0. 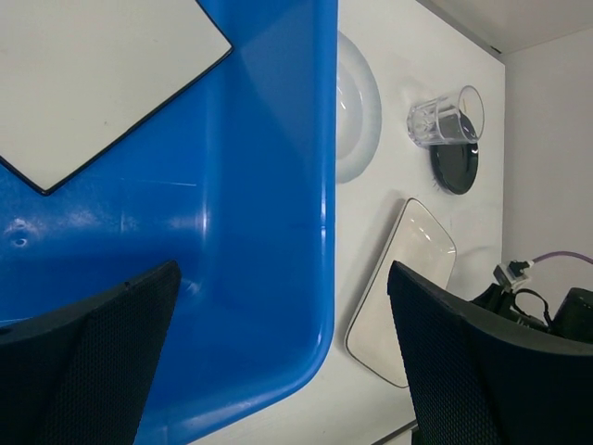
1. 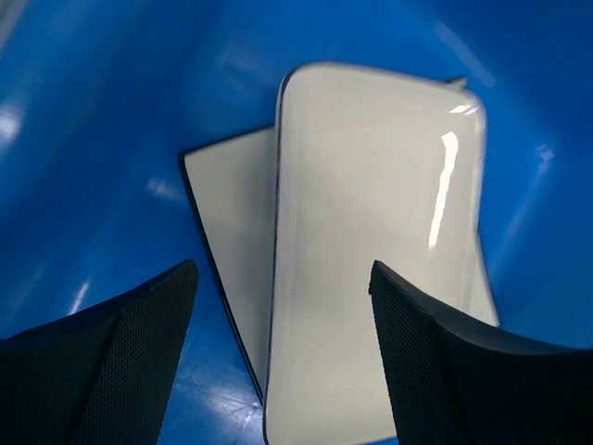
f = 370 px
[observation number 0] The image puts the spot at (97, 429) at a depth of nine centimetres.
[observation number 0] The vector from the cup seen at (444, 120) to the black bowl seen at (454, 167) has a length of fifteen centimetres.
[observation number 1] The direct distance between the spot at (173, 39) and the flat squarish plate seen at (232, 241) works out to twelve centimetres.
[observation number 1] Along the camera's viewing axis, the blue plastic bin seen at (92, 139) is nineteen centimetres out.
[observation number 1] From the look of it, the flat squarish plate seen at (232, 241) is twenty-three centimetres from the camera.
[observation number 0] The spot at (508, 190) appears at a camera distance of eighty-four centimetres.
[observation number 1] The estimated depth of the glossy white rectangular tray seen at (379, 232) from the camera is twenty-three centimetres.
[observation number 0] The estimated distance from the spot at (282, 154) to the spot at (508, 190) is seventy-four centimetres.
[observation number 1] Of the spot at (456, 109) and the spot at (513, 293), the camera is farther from the spot at (513, 293).
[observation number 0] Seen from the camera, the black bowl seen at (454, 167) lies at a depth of sixty-six centimetres.
